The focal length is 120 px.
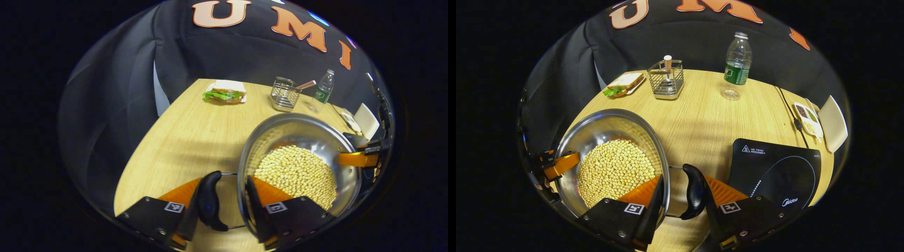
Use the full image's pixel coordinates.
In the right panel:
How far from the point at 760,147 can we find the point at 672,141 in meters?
0.159

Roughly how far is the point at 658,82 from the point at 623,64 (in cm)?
39.2

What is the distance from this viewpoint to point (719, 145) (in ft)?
0.659

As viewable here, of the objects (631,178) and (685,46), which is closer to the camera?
(631,178)

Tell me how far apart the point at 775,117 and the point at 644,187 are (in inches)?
13.53

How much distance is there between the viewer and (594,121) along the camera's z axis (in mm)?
180

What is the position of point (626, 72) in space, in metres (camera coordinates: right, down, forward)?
(-0.307, -0.359, 0.501)

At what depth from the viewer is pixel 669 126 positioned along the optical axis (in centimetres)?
23.8

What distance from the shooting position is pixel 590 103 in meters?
0.339

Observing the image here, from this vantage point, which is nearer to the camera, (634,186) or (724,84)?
(634,186)

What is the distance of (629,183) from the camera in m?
0.160

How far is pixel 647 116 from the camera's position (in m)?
0.265

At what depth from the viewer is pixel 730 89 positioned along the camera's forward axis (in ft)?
0.845

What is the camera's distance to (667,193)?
9.6 cm

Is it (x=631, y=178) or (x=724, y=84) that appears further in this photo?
(x=724, y=84)

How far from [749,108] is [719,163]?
188 millimetres

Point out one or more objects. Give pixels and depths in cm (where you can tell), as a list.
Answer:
- cable [790,112]
- wooden table [708,115]: 25.0 cm
- wire basket [667,82]
- black induction cooktop [774,171]
- plastic bottle [736,68]: 19.9 cm
- white block [834,122]

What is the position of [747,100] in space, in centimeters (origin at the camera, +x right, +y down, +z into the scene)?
(19.4, -9.2, 27.5)
